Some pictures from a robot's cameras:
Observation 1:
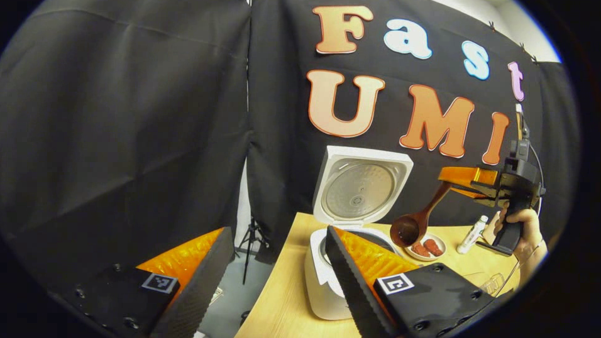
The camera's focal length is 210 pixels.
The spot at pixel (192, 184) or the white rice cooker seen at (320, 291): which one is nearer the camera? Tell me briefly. Should be the white rice cooker seen at (320, 291).
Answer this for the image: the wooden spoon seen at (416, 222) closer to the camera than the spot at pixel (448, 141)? yes
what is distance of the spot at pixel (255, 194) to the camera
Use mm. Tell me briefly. Somewhere near 1054 mm.
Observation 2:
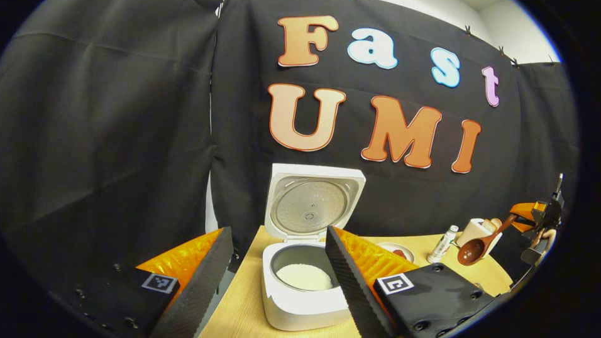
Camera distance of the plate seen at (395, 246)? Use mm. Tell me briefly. It's about 698 mm away.
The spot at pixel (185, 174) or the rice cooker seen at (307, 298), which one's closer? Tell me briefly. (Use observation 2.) The rice cooker seen at (307, 298) is the nearer one.
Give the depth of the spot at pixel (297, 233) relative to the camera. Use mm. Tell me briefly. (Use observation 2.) About 550 mm.
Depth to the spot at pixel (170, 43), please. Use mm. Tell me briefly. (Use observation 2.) 448 mm, roughly.
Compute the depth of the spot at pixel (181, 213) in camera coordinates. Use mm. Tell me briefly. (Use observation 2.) It's roughly 723 mm from the lens.
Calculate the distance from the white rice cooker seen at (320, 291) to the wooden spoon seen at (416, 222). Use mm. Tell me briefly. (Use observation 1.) Somewhere around 248 mm.
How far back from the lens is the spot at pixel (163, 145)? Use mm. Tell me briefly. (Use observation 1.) Looks like 417 mm.
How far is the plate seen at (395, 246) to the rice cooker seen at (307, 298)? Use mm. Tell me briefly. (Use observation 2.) Best guess: 524 mm.
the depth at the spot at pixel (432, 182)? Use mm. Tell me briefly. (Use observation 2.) I'd estimate 820 mm.
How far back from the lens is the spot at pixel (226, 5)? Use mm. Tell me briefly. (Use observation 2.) About 674 mm from the camera.
